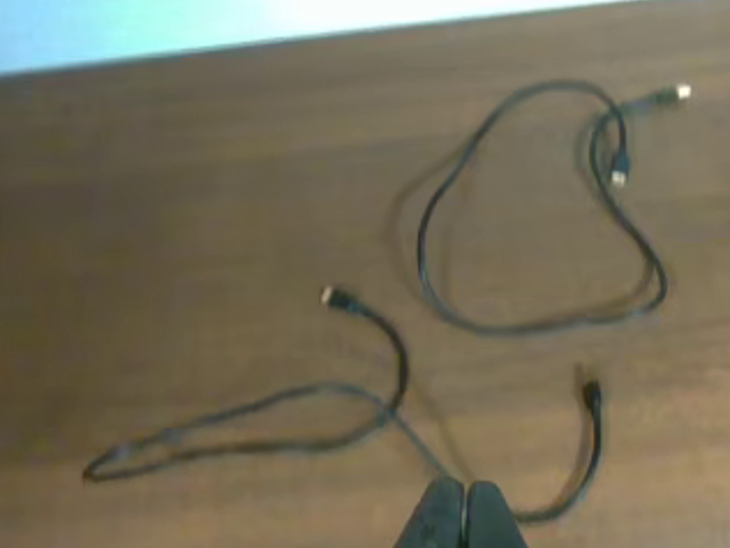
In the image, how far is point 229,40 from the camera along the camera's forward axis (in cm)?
81.2

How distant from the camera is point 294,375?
0.624 metres

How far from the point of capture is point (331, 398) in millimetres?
608

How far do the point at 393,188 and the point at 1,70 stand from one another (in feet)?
1.500

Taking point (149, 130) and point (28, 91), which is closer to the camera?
point (149, 130)

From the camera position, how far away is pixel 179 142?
2.503ft

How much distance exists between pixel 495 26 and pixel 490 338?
0.352m

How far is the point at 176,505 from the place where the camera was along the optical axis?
593 millimetres

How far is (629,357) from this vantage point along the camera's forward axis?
0.576 m

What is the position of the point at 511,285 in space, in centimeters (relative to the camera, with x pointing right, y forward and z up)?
(12.5, 62.5, -1.0)

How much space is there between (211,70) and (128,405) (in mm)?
357

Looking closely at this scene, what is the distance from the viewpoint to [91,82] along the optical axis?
823mm

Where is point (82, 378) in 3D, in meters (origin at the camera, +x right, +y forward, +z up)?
(-0.229, 0.659, -0.085)

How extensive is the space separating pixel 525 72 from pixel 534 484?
1.324 ft

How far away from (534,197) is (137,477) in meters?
0.397

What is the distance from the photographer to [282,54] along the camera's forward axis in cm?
79.7

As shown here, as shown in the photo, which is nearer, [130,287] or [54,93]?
[130,287]

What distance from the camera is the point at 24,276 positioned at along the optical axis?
0.719 m

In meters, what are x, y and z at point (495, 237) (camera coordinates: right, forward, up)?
(0.116, 0.650, 0.033)

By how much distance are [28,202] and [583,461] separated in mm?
562

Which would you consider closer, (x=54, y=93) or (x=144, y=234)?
(x=144, y=234)

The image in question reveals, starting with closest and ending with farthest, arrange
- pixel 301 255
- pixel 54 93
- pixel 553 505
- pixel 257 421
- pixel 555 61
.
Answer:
pixel 553 505, pixel 257 421, pixel 301 255, pixel 555 61, pixel 54 93

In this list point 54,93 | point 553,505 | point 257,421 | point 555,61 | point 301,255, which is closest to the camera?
point 553,505
